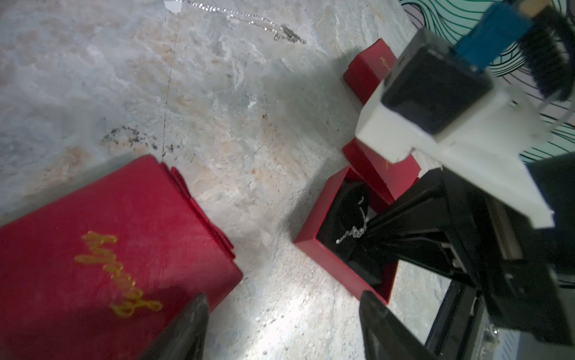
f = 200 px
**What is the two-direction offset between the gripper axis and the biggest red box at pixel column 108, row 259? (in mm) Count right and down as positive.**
[-79, -19]

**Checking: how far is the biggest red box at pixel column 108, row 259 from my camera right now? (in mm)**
91

